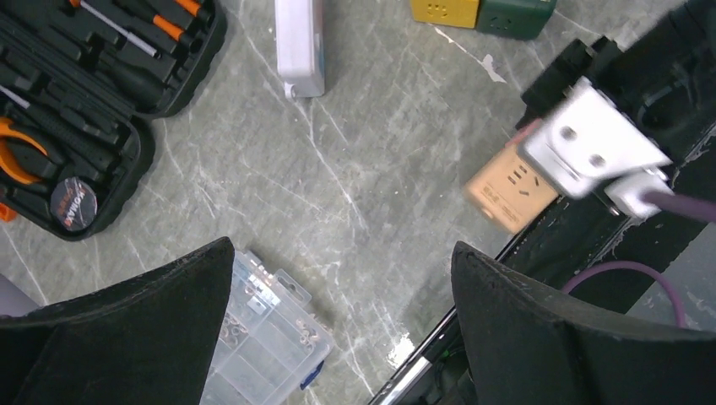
**Question:** Please report the offset of the tan plastic cube adapter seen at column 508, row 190 from the fingertips as a signed x, y, z triple in millimetres along the camera axes x right, y down, z forward.
**Answer:** (131, -29, 151)

**Question:** in camera coordinates (x right, y down, z forward), what is the position of the round sticker? use millimetres.
**Answer:** (-291, -4, 369)

